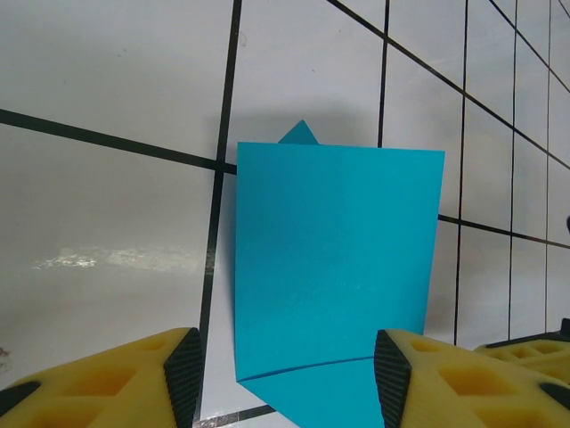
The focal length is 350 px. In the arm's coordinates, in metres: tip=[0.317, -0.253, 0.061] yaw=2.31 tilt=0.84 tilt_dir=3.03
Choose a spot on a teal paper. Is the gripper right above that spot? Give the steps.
Teal paper: pixel (337, 222)
Spot straight below the gripper: (199, 311)
Gap right in the image ≈ 0.050 m
Gap up in the image ≈ 0.034 m
Image right, in the arm's axes = (cos(yaw), sin(yaw)) = (cos(2.31), sin(2.31)) = (-0.674, 0.739)
Image up, in the arm's axes = (-sin(yaw), cos(yaw)) = (-0.739, -0.674)
Move = gap right × image right + gap up × image up = 0.050 × (-0.674, 0.739) + 0.034 × (-0.739, -0.674) = (-0.059, 0.014) m
Goal = tip + move = (0.317, -0.253) + (-0.059, 0.014) = (0.258, -0.239) m
Distance to move = √((-0.059)² + 0.014²) = 0.061 m
Lined up (within 0.02 m)? 0.061 ≥ 0.02, so no
